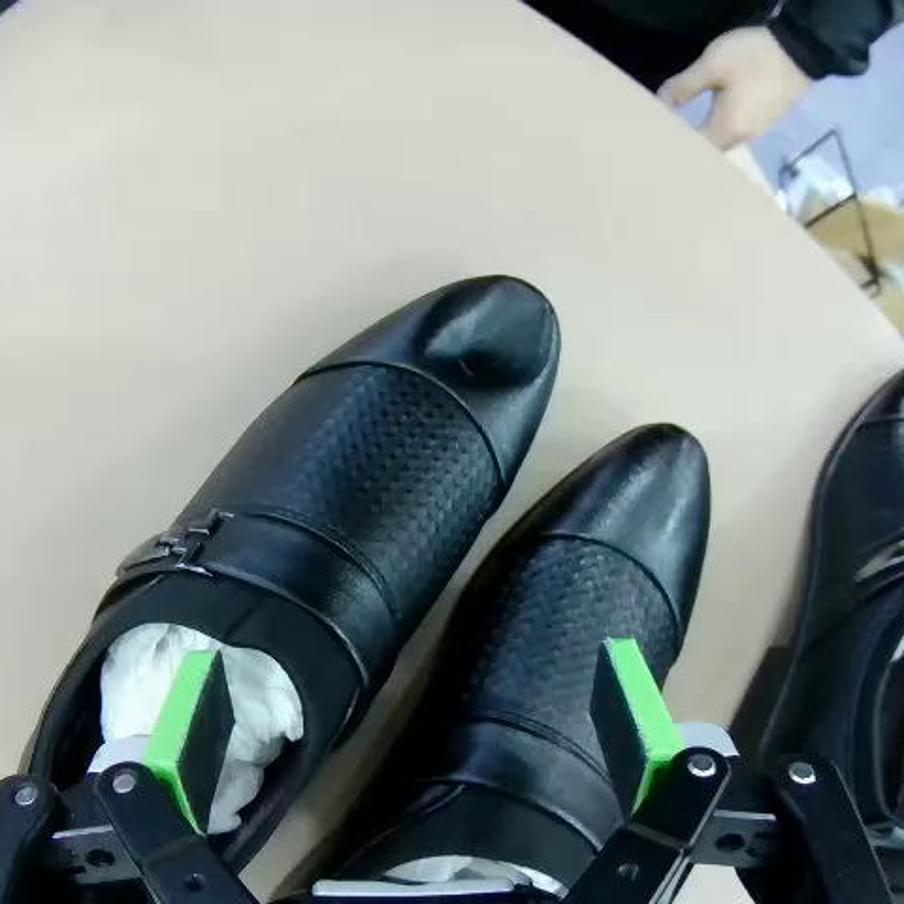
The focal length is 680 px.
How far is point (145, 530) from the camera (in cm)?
24.6
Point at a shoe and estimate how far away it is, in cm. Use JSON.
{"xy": [311, 554], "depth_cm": 17.8}
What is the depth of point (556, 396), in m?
0.280
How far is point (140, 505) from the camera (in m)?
0.247
